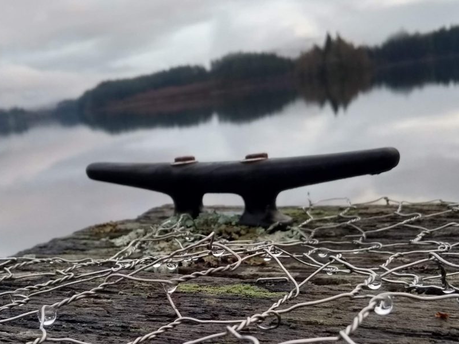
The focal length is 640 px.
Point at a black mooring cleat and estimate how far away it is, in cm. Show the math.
Pixel: (243, 178)
Endpoints: (89, 176), (397, 163)
Apparent span = sqrt((397 - 89)**2 + (176 - 163)**2) = 308 px
Physical span ~ 24.0 cm
Depth = focal length * physical span / apparent span = 640 * 24.0 / 308 = 49.9 cm
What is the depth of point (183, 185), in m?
0.527
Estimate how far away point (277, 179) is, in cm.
48.7
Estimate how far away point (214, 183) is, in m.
0.513
